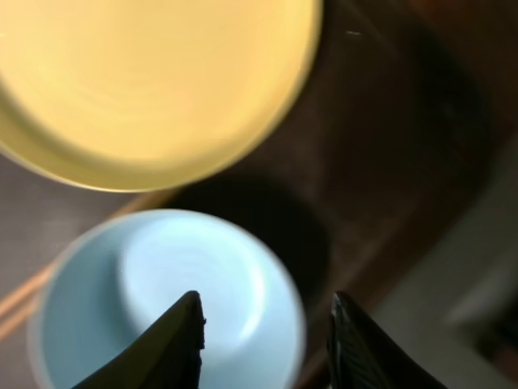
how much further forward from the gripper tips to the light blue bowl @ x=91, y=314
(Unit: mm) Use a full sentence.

In the pointing direction, the distance still to close between the jaws and the light blue bowl @ x=91, y=314 is 76 millimetres.

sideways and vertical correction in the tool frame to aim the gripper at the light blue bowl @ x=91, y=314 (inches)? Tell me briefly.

You'd move 3.8 inches to the left and 2.8 inches down.

